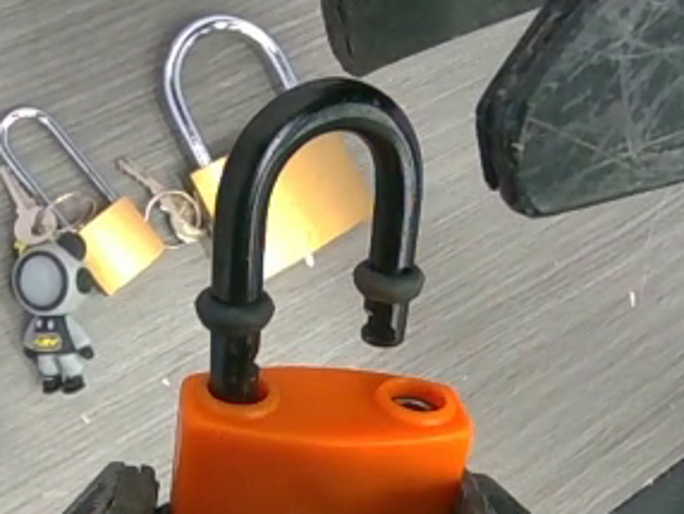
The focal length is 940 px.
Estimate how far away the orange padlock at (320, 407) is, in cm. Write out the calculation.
Physical size ≈ 4.0 cm
Edges: (183, 392), (470, 424)
Apparent size = √((470 − 183)² + (424 − 392)²) = 289 px
Distance from the camera = focal length × physical size / apparent size = 940 × 4.0 / 289 = 13.0 cm
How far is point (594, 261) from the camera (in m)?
0.47
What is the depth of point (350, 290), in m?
0.41
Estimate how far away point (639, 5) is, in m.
0.09
